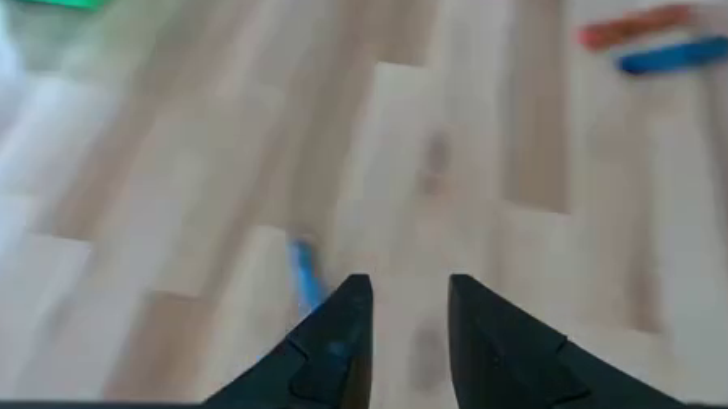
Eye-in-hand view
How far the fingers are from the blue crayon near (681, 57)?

35.8 centimeters from the fingertips.

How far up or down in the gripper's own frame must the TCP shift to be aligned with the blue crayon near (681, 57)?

Go 3.1 centimeters up.

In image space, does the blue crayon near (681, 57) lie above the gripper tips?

Yes.

